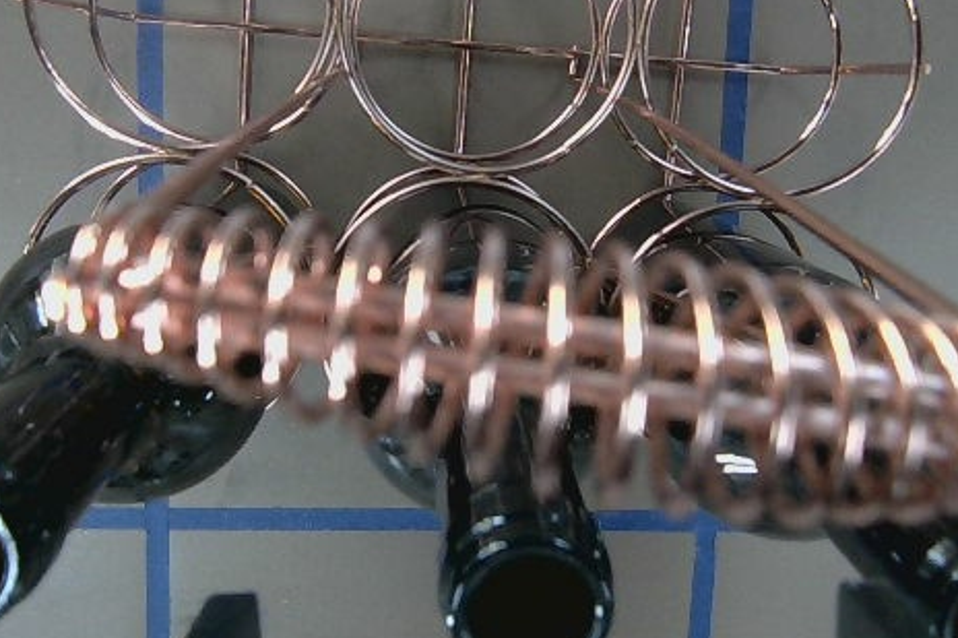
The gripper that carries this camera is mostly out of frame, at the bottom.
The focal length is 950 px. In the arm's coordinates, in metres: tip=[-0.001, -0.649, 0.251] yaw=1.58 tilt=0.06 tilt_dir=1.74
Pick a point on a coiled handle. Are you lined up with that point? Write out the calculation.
Coiled handle: pixel (632, 358)
Going straight down, the gripper lands at: (538, 592)
Offset right in the picture: about 0.015 m
Offset up in the picture: about 0.042 m
Picture right, in the arm's axes = (cos(yaw), sin(yaw)) = (cos(1.58), sin(1.58)) = (-0.009, 1.000)
Picture up, in the arm's axes = (-sin(yaw), cos(yaw)) = (-1.000, -0.009)
Move = offset right * picture right + offset up * picture up = 0.015 * (-0.009, 1.000) + 0.042 * (-1.000, -0.009) = (-0.042, 0.015) m
New position = tip + move = (-0.001, -0.649) + (-0.042, 0.015) = (-0.043, -0.634) m
Length of the move = sqrt((-0.042)^2 + 0.015^2) = 0.045 m
Lined up (within 0.02 m)? 0.045 >= 0.02, so no
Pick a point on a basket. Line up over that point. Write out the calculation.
Basket: pixel (469, 19)
Going straight down, the gripper lands at: (538, 592)
Offset right in the picture: about 0.001 m
Offset up in the picture: about 0.133 m
Picture right, in the arm's axes = (cos(yaw), sin(yaw)) = (cos(1.58), sin(1.58)) = (-0.009, 1.000)
Picture up, in the arm's axes = (-sin(yaw), cos(yaw)) = (-1.000, -0.009)
Move = offset right * picture right + offset up * picture up = 0.001 * (-0.009, 1.000) + 0.133 * (-1.000, -0.009) = (-0.133, 0.000) m
New position = tip + move = (-0.001, -0.649) + (-0.133, 0.000) = (-0.134, -0.649) m
Length of the move = sqrt((-0.133)^2 + 0.000^2) = 0.133 m
Already lined up (within 0.02 m)? 0.133 >= 0.02, so no
